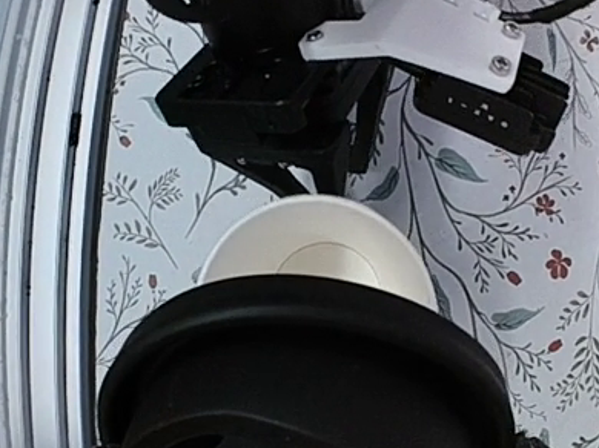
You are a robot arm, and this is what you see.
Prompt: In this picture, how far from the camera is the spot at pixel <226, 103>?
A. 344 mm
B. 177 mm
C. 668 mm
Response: B. 177 mm

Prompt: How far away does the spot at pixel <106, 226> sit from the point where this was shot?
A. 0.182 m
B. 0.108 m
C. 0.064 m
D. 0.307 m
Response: D. 0.307 m

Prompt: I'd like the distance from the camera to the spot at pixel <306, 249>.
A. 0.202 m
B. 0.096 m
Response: A. 0.202 m

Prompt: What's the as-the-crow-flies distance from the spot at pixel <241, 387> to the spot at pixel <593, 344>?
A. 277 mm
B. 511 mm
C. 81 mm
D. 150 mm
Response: A. 277 mm

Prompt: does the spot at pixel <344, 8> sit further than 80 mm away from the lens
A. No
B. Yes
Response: B. Yes

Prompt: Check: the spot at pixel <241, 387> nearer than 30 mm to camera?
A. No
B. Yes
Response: A. No

